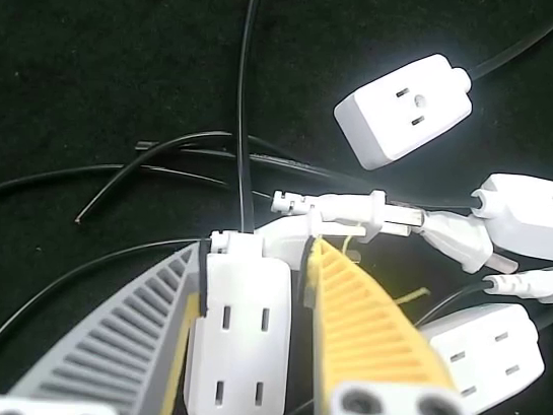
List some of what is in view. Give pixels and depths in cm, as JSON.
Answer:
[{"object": "white plastic outlet socket block", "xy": [239, 345], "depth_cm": 13.6}]

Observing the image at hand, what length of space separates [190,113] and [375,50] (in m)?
0.09

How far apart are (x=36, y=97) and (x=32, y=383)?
10.7 cm

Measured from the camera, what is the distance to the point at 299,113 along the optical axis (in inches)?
7.17

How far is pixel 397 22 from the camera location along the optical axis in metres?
0.21

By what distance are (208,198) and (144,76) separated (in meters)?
0.05

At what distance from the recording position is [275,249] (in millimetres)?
151

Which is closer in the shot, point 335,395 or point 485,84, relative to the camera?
point 335,395

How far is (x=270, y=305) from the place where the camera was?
0.14 metres

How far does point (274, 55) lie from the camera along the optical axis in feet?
0.60

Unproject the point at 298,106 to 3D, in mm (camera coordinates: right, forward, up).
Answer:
(9, 183, 40)

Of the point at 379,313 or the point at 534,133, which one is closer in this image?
the point at 379,313

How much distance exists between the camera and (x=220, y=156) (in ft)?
0.54

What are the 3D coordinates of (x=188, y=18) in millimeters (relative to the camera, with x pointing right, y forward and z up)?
(-34, 175, 73)

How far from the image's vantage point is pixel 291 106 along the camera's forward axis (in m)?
0.18

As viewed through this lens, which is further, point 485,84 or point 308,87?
point 485,84

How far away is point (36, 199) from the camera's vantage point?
14.6 centimetres

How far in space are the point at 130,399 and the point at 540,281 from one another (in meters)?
0.16
